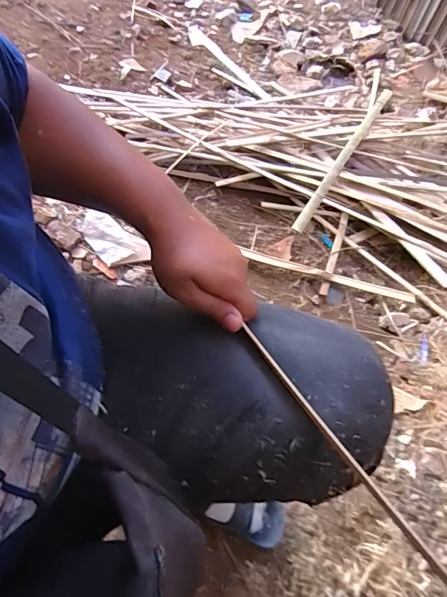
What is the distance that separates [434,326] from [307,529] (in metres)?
0.468

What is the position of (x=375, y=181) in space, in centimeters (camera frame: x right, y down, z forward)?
(35.0, -27.2, 97.9)

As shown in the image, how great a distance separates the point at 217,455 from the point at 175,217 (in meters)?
0.211

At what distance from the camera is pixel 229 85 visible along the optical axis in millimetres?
1224

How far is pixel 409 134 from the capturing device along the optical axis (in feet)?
3.555

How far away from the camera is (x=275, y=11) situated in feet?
4.493

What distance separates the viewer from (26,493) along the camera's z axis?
0.281 m

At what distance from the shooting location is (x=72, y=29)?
129.2 cm

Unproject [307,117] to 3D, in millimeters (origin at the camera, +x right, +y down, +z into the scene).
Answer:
(220, -477, 1092)

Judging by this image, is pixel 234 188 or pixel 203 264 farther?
pixel 234 188

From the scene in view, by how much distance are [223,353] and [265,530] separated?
43.0cm

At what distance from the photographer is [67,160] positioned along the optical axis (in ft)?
1.230

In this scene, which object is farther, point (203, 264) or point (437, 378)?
point (437, 378)

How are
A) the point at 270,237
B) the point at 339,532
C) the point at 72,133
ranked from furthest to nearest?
the point at 270,237, the point at 339,532, the point at 72,133

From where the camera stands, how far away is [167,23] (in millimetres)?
1350

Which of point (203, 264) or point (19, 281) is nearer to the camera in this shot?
point (19, 281)

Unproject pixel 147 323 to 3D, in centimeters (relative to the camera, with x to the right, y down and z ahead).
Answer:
(-7.4, 2.3, 41.8)

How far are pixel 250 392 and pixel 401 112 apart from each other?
3.833ft

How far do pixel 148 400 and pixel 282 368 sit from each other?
0.122 metres

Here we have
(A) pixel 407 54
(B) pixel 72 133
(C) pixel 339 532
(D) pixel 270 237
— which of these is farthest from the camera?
(A) pixel 407 54

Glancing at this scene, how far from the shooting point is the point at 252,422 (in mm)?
379

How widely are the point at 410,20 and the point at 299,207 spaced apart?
0.873 m

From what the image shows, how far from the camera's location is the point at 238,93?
46.46 inches
